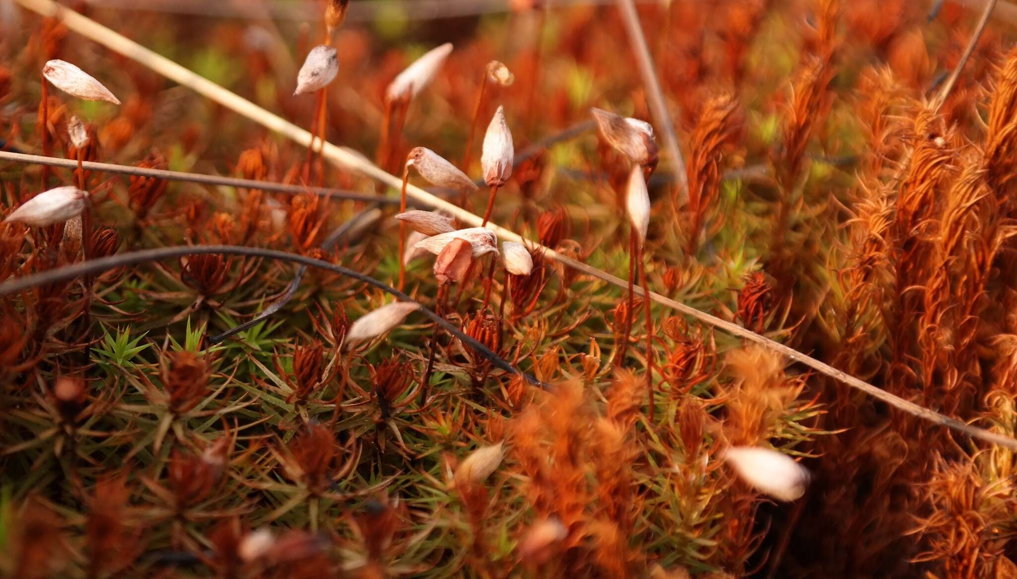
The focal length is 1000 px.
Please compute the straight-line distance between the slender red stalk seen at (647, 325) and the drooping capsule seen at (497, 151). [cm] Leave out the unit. 2.2
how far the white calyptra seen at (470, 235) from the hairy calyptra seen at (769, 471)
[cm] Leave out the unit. 3.3
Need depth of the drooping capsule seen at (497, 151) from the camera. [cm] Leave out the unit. 9.7
